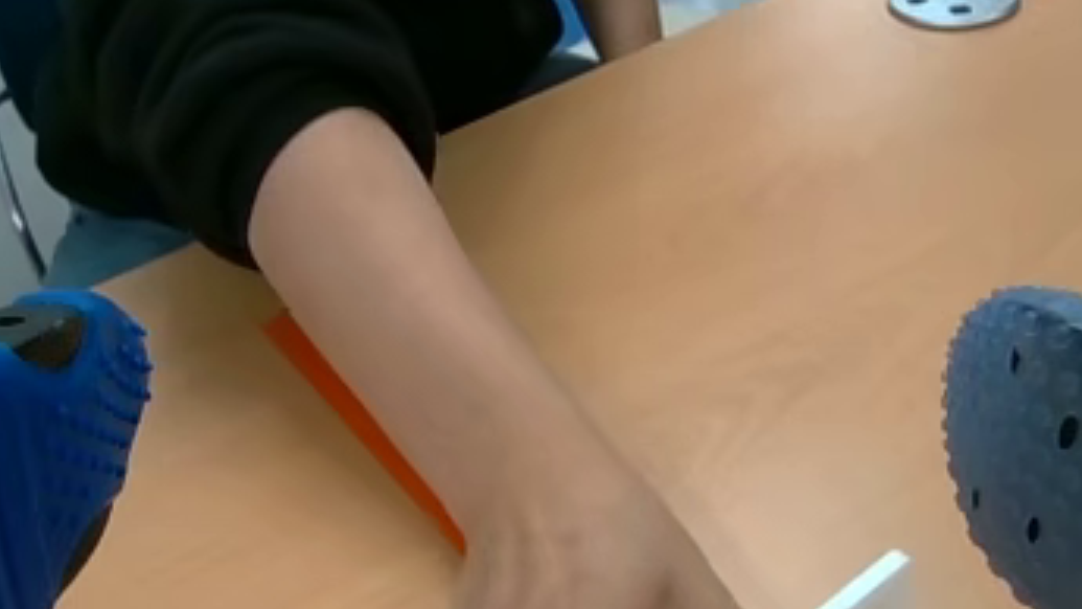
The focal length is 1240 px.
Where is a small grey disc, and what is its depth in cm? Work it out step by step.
Pixel: (945, 1)
Endpoints: (889, 1), (1020, 1)
Size in the image = 1020 − 889 = 131 px
Real size ≈ 7.7 cm
Depth = focal length × real size ÷ size in the image = 1240 × 7.7 ÷ 131 = 72.9 cm
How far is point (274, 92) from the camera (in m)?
0.508
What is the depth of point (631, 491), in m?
0.397
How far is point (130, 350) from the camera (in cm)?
12.4
